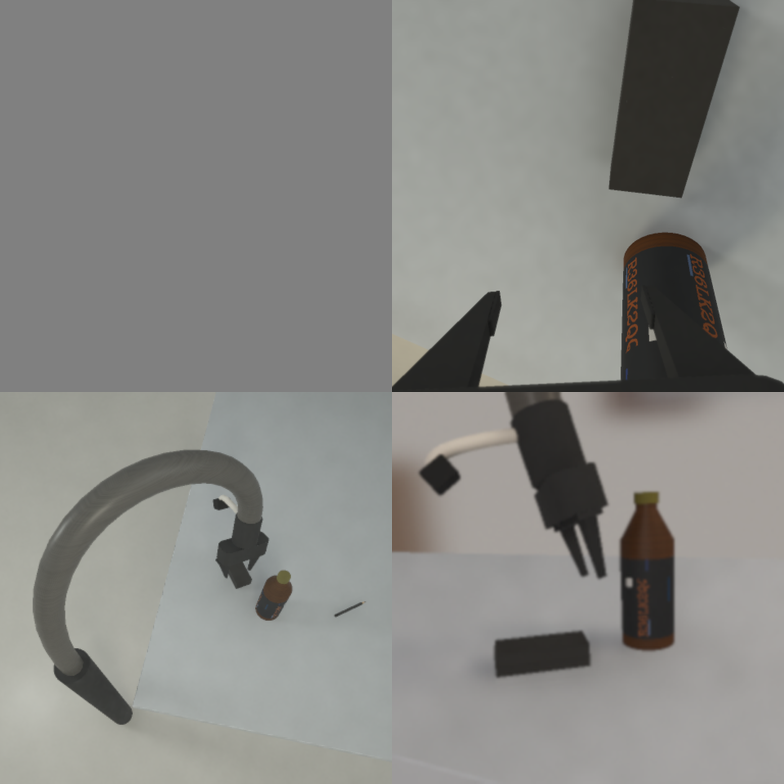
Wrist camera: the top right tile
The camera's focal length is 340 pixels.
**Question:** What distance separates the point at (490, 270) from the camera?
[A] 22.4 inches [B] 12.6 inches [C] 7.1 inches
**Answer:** B

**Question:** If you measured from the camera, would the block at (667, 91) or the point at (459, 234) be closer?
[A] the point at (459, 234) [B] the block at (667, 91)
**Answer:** B

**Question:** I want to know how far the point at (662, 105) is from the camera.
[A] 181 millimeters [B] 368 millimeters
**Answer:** A

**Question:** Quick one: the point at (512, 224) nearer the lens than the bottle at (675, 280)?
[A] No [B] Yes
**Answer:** A

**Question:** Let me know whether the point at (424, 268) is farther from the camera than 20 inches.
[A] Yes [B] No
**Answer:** B

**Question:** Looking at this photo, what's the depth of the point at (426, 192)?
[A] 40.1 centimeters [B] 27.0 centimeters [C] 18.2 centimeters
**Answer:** B

